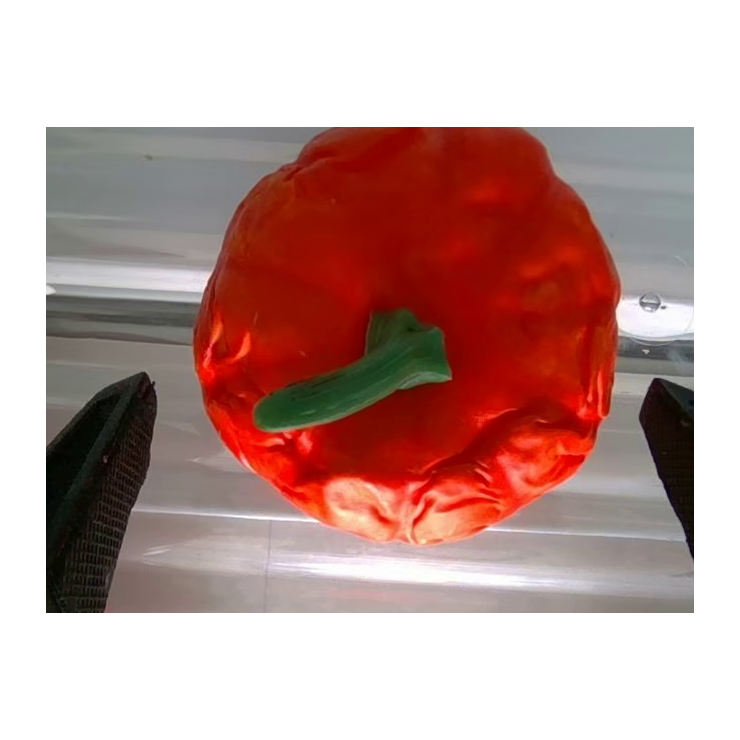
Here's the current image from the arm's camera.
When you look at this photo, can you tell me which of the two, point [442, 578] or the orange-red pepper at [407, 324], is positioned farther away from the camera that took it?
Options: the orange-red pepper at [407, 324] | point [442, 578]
point [442, 578]
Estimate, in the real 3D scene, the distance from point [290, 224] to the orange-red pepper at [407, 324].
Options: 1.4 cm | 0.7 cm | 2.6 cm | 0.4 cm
2.6 cm
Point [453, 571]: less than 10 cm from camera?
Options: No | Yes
No
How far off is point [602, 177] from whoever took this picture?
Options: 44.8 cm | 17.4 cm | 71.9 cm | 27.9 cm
17.4 cm
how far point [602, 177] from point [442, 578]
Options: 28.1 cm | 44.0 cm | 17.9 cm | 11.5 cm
11.5 cm
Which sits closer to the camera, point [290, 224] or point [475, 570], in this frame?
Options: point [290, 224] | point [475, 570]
point [290, 224]
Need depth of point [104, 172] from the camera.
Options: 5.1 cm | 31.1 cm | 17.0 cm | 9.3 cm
17.0 cm
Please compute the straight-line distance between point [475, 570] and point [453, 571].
0.6 cm
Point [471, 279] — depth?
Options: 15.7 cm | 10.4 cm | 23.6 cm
10.4 cm
